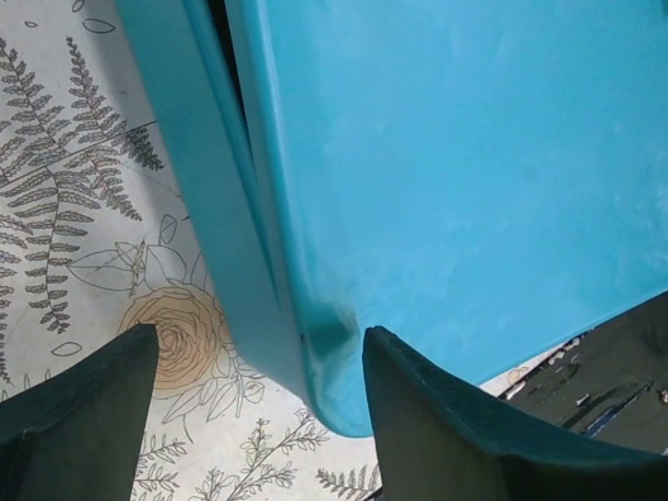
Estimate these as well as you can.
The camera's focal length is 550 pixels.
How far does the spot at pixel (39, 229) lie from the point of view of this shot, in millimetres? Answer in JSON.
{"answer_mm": 163}
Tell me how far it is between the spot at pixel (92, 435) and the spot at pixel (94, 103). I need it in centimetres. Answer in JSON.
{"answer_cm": 12}
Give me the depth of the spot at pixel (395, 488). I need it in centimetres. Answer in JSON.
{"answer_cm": 11}
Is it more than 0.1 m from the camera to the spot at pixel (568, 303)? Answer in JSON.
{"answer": true}
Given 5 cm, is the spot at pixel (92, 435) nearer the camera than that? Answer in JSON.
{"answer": false}
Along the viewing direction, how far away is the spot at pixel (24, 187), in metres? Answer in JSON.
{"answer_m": 0.16}
